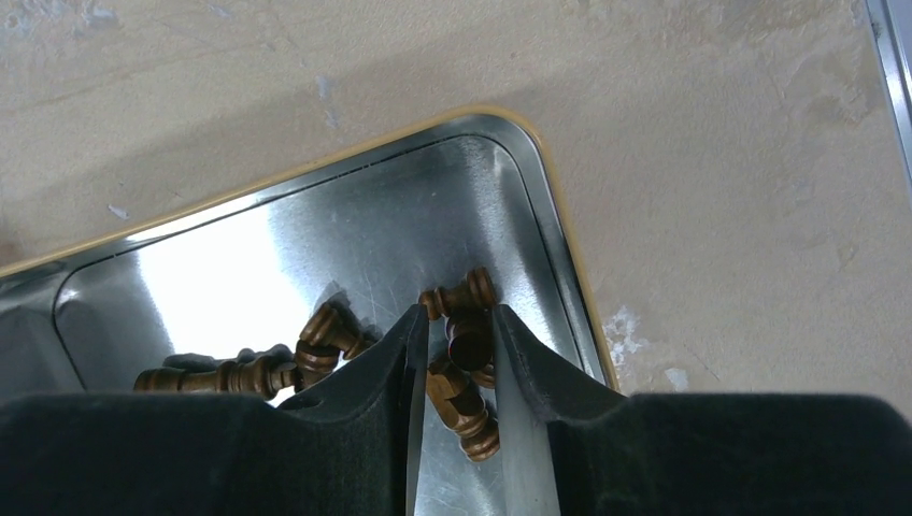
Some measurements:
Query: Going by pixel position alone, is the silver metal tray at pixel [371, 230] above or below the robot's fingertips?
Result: Above.
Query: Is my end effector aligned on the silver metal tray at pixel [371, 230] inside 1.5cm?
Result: No.
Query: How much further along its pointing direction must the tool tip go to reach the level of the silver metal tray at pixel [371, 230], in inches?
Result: About 1.4in.
